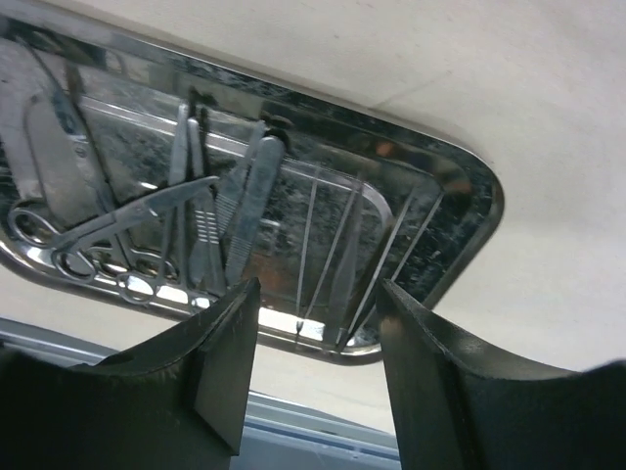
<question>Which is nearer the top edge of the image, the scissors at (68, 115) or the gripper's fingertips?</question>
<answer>The scissors at (68, 115)</answer>
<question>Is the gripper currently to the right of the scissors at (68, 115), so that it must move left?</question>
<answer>Yes</answer>
